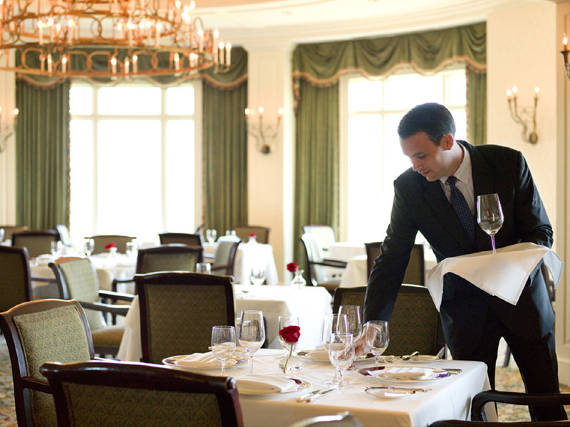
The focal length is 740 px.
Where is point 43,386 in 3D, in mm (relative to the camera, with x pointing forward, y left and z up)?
(2582, 848, -608)

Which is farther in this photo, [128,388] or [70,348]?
[70,348]

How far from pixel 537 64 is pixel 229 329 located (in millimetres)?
6717

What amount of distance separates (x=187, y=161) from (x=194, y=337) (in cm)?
740

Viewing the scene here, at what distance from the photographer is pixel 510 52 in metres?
8.21

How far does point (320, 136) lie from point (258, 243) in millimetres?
2209

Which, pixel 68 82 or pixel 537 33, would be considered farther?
pixel 68 82

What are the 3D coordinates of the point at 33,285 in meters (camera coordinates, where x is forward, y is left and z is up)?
(6.97, 2.38, -0.68)

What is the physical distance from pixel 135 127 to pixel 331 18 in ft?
11.3

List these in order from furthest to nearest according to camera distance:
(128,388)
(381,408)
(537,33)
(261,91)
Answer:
(261,91) → (537,33) → (381,408) → (128,388)

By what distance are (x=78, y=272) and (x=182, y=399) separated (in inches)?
137

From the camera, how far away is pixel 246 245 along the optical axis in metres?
8.20

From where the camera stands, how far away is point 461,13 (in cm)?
876

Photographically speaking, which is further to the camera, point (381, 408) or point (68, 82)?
point (68, 82)

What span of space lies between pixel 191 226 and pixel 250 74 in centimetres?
239

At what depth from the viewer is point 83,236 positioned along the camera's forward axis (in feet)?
35.7

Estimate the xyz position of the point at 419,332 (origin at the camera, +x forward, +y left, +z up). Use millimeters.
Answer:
(3121, -569, -506)

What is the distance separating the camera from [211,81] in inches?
414

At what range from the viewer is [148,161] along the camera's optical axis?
11.0 meters

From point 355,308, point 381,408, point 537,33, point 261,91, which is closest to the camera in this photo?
point 381,408

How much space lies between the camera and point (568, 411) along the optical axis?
4316mm

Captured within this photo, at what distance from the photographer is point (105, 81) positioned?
1066cm

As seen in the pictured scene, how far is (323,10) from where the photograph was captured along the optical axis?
355 inches
